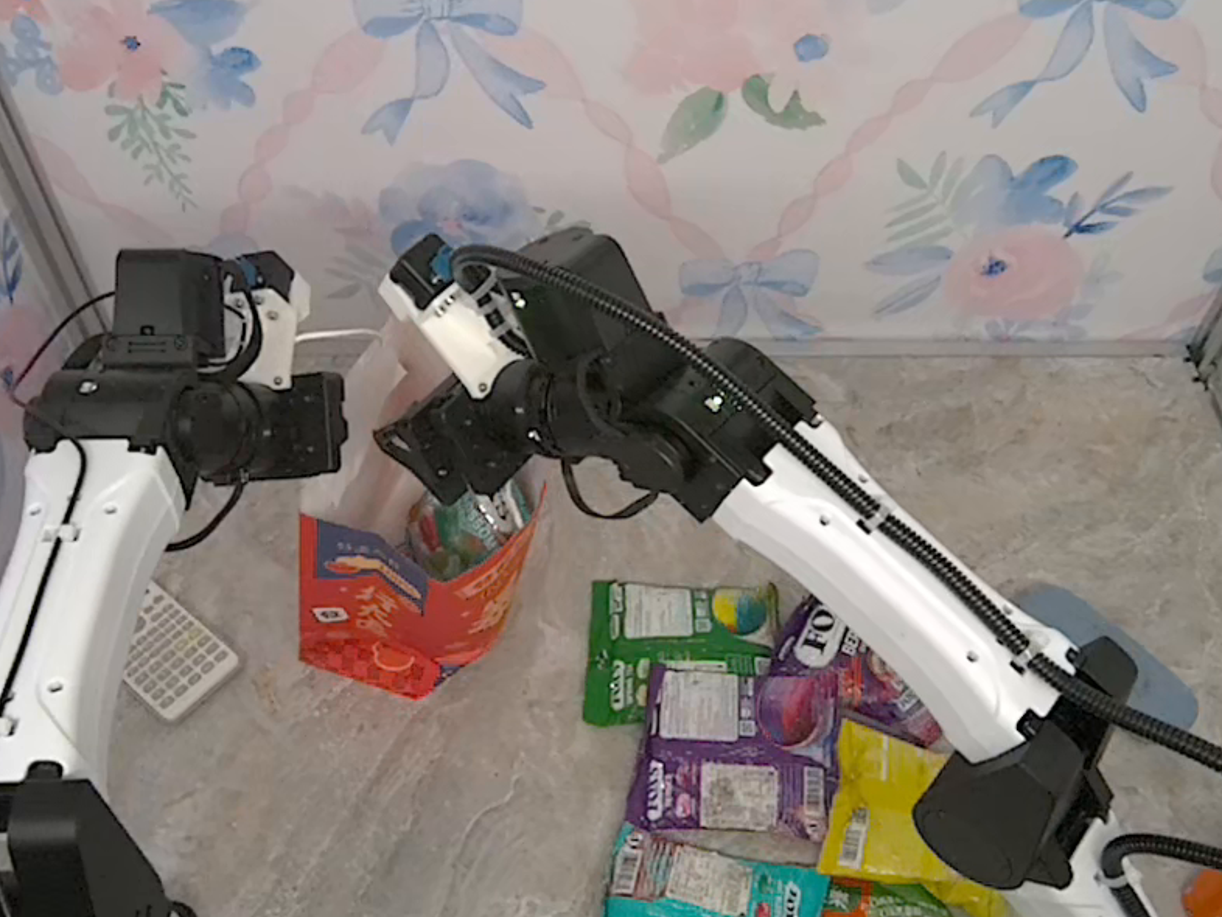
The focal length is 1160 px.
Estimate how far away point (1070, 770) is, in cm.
52.9
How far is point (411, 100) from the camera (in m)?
1.053
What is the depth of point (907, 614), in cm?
55.0
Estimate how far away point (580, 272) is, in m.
0.577
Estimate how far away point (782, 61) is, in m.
1.023
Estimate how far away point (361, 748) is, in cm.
95.0
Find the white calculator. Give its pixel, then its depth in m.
(176, 659), 0.980 m
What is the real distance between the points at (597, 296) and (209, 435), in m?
0.224
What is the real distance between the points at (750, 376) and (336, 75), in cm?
61.9
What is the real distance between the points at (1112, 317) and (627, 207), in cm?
54.0
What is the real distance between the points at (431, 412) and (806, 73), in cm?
55.1
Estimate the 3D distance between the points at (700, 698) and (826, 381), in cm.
42.5
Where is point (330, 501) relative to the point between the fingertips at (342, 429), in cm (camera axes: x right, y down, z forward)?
-0.4, 5.2, -2.2
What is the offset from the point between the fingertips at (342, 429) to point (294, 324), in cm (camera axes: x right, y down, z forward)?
-1.3, -6.6, -8.5
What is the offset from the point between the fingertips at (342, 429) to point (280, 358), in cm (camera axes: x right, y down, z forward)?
-1.8, -4.2, -10.1
